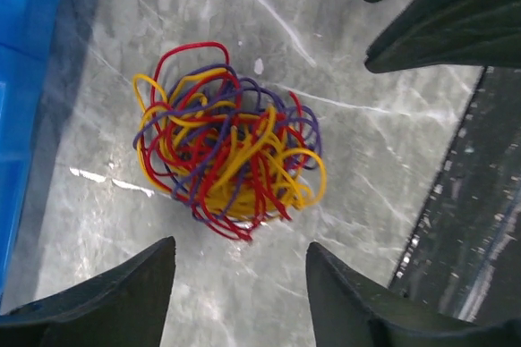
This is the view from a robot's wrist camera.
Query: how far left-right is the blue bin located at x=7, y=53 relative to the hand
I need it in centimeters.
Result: left 8.1 cm
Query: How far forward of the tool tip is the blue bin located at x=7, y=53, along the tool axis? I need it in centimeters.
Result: 3.7 cm
